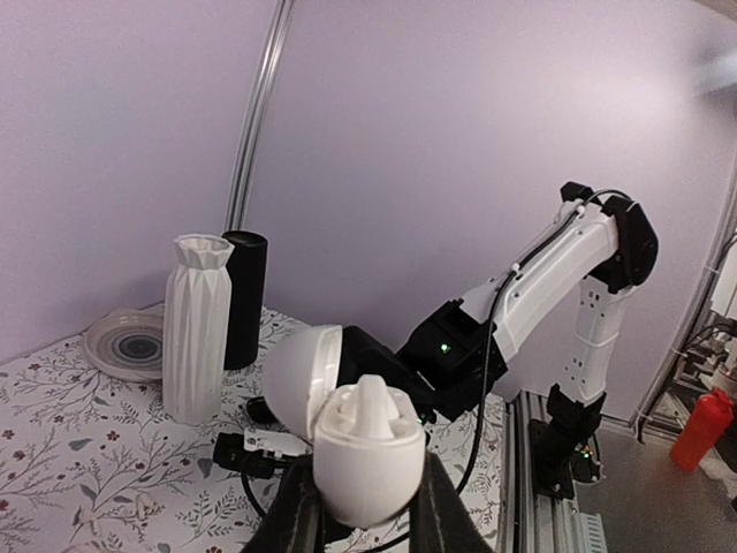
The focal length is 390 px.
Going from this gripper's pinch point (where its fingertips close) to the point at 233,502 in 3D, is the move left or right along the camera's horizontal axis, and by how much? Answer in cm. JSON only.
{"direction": "left", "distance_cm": 14.5}

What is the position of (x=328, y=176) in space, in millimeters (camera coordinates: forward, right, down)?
(807, -76, -198)

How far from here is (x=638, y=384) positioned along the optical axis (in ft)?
2.195

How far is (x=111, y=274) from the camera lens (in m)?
0.592

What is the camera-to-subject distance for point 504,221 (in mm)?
707

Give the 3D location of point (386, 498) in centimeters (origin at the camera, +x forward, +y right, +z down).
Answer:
(6.9, 0.4, 4.5)

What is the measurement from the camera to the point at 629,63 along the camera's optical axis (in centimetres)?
55.9

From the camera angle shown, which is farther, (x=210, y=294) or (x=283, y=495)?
(x=210, y=294)

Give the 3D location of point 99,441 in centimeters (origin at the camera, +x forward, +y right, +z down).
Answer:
(36.8, -32.0, 20.5)

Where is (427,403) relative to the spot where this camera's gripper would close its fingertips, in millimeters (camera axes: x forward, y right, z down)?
(210, 50, 55)

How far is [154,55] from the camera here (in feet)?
1.698

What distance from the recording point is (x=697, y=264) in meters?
0.587

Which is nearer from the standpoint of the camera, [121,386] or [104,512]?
[104,512]

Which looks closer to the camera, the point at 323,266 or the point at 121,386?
the point at 121,386

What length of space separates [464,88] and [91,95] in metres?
0.644

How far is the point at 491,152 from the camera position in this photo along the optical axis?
690 mm

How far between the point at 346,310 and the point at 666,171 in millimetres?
726

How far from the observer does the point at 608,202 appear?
0.343 m

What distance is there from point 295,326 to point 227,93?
510 mm

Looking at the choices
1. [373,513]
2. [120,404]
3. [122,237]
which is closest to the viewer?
[373,513]

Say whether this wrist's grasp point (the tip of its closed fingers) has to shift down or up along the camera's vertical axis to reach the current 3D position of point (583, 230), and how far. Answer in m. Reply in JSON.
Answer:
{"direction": "up", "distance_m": 0.091}

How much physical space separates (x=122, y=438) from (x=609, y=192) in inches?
24.54

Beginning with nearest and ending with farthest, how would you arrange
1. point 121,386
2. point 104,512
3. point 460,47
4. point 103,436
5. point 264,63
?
1. point 104,512
2. point 103,436
3. point 121,386
4. point 460,47
5. point 264,63

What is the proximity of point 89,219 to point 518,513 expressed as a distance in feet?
2.524

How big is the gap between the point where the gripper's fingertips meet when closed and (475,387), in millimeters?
234

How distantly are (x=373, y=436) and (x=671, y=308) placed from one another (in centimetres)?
82.6

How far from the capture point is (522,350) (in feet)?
2.473
